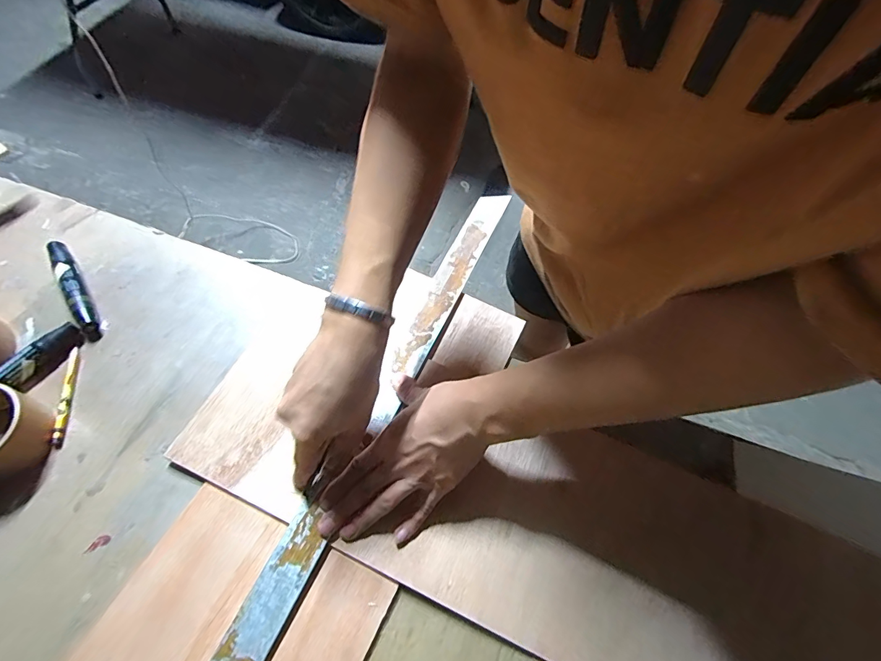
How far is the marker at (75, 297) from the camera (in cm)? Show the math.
Edge pixels: (53, 240), (96, 342)
True span across the line of sight ≈ 12.6 cm
Span in pixels = √((96 - 53)² + (342 - 240)²) = 111 px
Focal length ≈ 430 px
Depth = focal length · true span / span in pixels = 430 · 12.6 / 111 = 48.8 cm
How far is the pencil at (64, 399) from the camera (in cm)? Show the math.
Edge pixels: (76, 347), (55, 450)
True span across the line of sight ≈ 10.7 cm
Span in pixels = √((76 - 55)² + (450 - 347)²) = 105 px
Depth = focal length · true span / span in pixels = 430 · 10.7 / 105 = 43.8 cm
